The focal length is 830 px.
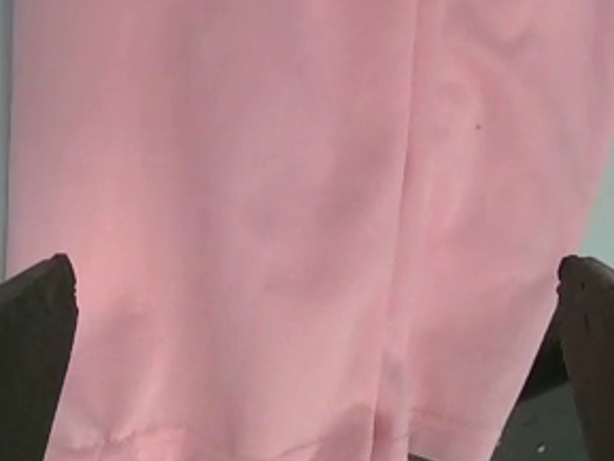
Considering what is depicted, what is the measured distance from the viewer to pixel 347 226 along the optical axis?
296mm

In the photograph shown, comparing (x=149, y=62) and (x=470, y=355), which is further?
(x=470, y=355)

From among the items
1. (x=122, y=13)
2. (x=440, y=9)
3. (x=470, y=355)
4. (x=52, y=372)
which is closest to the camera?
(x=52, y=372)

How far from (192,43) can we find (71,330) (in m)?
0.13

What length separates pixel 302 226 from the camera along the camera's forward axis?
0.29m

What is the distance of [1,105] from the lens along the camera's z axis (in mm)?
244

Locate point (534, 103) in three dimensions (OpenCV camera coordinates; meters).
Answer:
(0.086, -0.048, 0.310)

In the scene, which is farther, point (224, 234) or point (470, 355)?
point (470, 355)

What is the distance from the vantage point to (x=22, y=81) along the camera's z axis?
0.24 metres

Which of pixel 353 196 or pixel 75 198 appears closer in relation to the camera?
pixel 75 198

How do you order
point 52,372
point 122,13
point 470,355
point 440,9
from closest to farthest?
point 52,372 → point 122,13 → point 440,9 → point 470,355

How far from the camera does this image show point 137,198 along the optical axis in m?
0.27

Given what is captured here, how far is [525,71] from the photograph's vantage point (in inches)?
11.95

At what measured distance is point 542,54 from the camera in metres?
0.30

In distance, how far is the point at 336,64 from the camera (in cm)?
27.6

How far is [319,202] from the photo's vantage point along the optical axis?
29.3 cm

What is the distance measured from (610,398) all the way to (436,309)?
19.7cm

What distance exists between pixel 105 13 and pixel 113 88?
0.075 ft

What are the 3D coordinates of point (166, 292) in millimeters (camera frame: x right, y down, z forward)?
(-48, 21, 287)

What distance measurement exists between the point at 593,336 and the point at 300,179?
0.551ft

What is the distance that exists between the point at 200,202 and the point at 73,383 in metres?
0.07

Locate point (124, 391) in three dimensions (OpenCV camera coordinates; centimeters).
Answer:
(-6.3, 5.6, 29.3)

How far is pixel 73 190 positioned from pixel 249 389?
9.8cm
